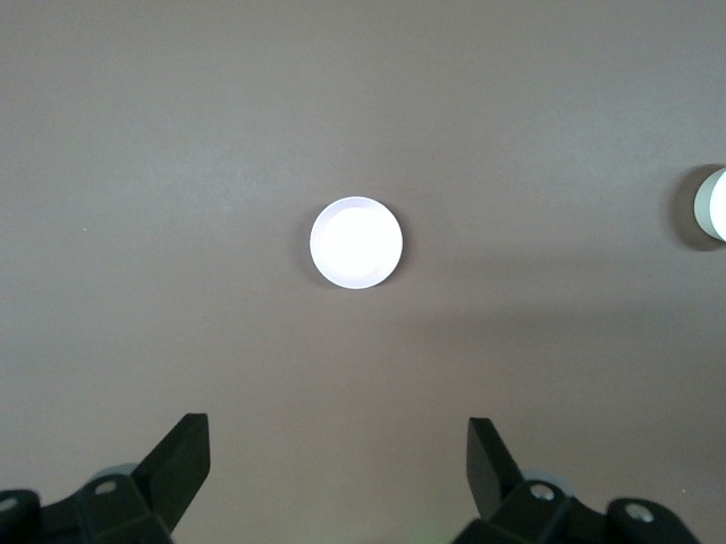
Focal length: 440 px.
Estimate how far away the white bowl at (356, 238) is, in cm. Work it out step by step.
Actual size ≈ 12.2 cm
Edges: (356, 196), (356, 288)
Size in the image = 288 - 196 = 92 px
Distance = focal length × actual size / size in the image = 440 × 12.2 / 92 = 58.3 cm
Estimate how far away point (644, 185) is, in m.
0.592
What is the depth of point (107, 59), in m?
0.581
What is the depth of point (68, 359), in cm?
63.4
